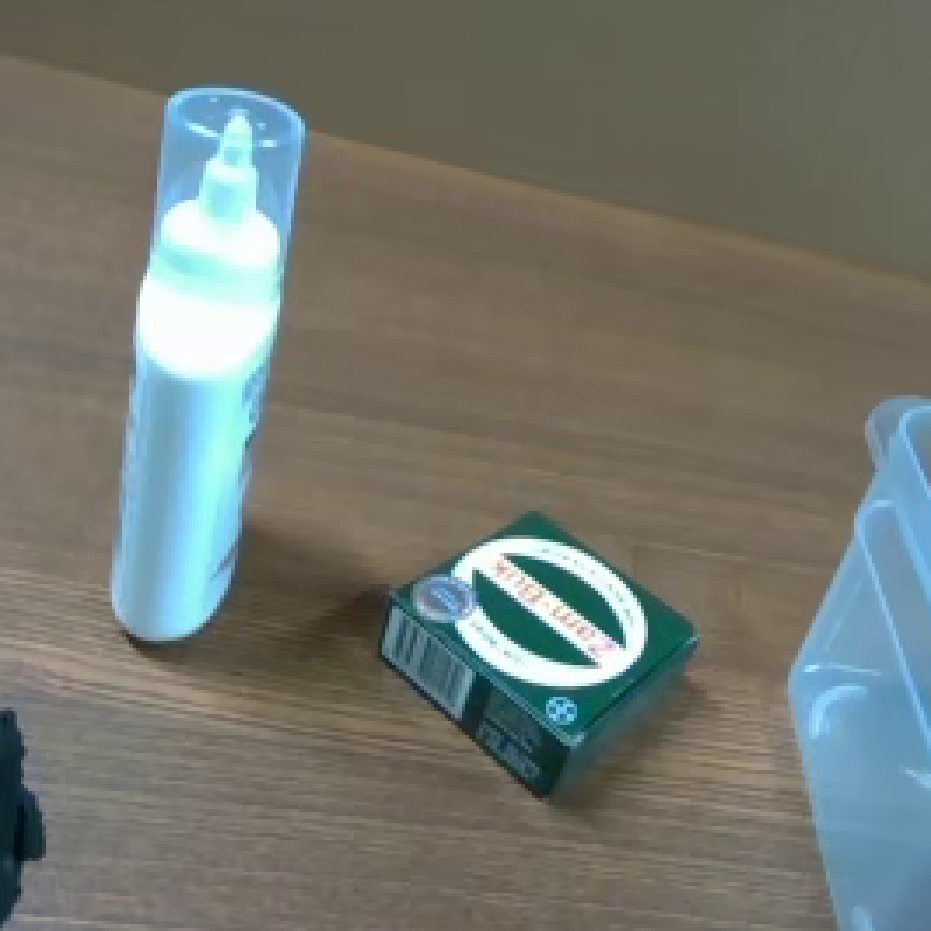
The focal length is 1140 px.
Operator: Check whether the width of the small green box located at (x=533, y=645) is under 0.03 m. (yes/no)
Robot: no
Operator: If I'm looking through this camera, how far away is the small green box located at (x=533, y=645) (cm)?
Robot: 29.7
